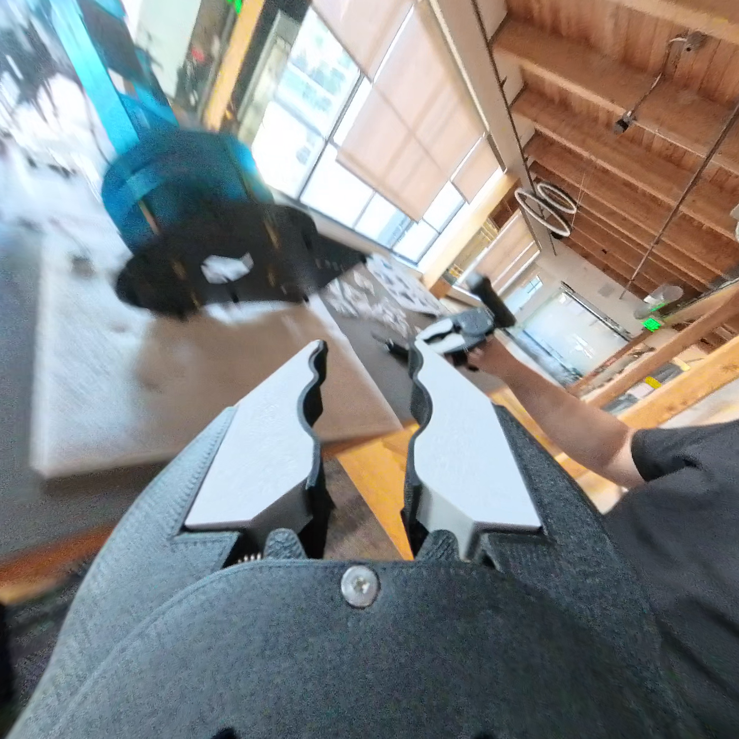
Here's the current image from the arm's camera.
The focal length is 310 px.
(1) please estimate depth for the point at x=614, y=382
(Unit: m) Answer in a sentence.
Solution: The camera is 4.16 m from the point at x=614, y=382.
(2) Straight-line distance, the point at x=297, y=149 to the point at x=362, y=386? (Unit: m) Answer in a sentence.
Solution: My estimate is 4.43 m.
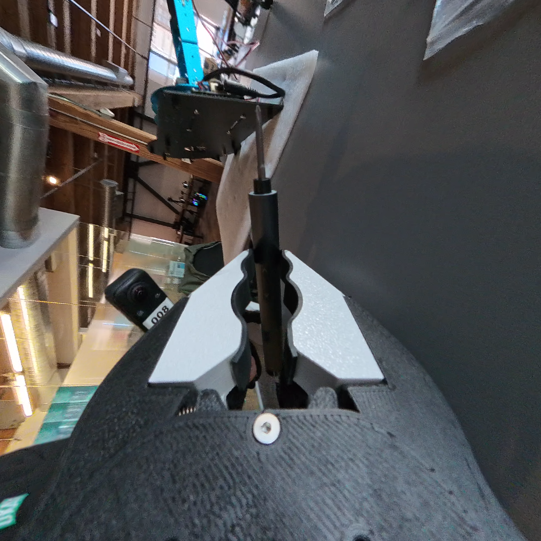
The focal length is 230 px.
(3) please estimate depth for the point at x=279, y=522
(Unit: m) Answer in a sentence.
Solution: The camera is 0.04 m from the point at x=279, y=522.
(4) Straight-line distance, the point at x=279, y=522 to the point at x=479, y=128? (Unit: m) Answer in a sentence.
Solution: My estimate is 0.13 m.
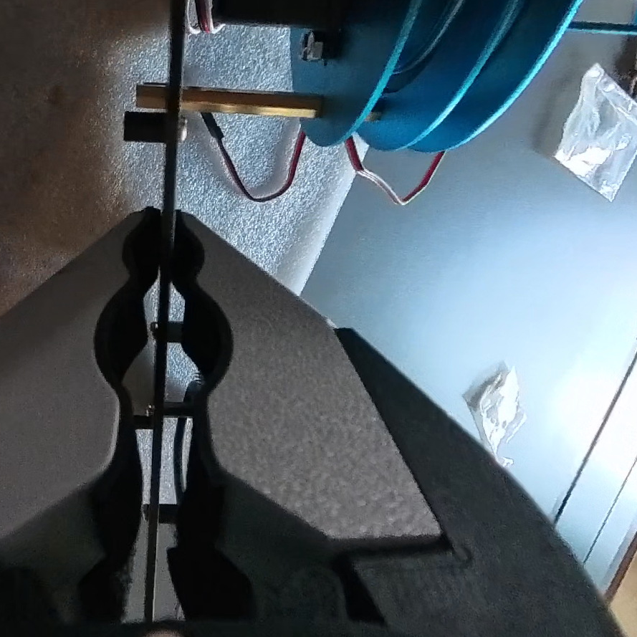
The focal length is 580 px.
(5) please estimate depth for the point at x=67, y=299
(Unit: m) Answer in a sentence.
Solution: The camera is 0.09 m from the point at x=67, y=299.
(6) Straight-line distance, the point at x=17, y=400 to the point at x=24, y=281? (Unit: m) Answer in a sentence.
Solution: My estimate is 0.15 m.
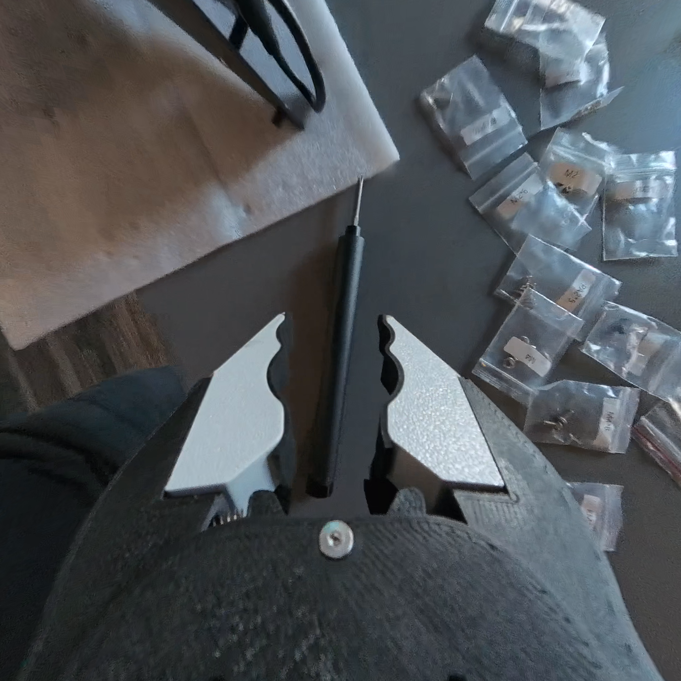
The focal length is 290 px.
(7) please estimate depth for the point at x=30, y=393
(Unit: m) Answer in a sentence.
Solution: The camera is 1.26 m from the point at x=30, y=393.
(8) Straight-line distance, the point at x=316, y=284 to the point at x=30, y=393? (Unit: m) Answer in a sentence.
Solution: My estimate is 1.74 m.
